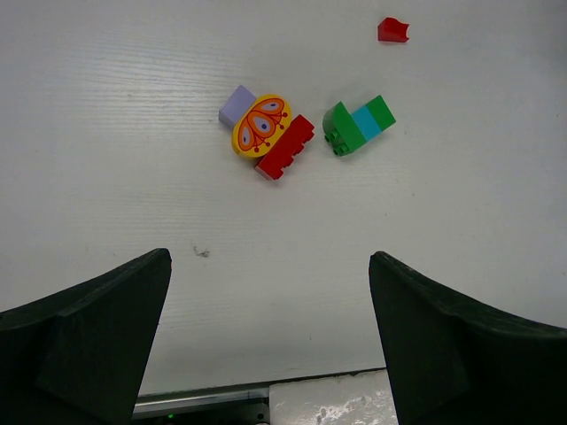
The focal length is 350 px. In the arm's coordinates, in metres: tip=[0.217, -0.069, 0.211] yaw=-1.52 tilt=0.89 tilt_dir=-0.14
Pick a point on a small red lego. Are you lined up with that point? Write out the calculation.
Small red lego: at (393, 30)
Where the gripper would land if it went straight down: (230, 231)
Offset right in the picture ~ 0.166 m
Offset up in the picture ~ 0.207 m
Picture right, in the arm's axes = (cos(yaw), sin(yaw)) = (cos(-1.52), sin(-1.52)) = (0.051, -0.999)
Picture up, in the arm's axes = (-sin(yaw), cos(yaw)) = (0.999, 0.051)
Move = offset right * picture right + offset up * picture up = 0.166 * (0.051, -0.999) + 0.207 * (0.999, 0.051) = (0.215, -0.155) m
Goal = tip + move = (0.217, -0.069) + (0.215, -0.155) = (0.432, -0.224) m
Distance to move = sqrt(0.215**2 + (-0.155)**2) = 0.265 m
Lined up (within 0.02 m)? 0.265 >= 0.02, so no
